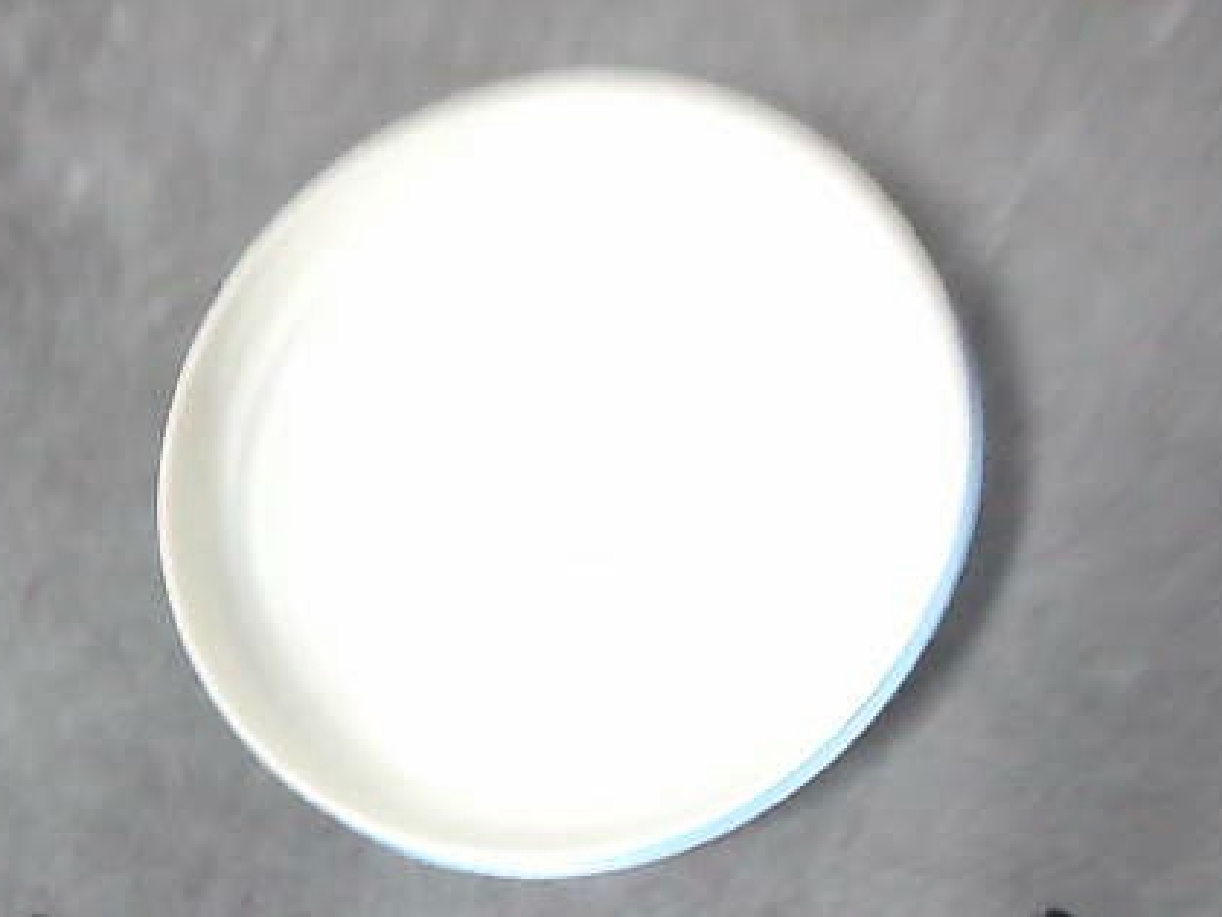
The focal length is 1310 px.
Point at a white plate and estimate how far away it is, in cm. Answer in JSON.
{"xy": [565, 458], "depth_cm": 34.8}
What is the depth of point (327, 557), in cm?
35.4
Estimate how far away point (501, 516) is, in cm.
34.8
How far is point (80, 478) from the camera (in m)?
0.402
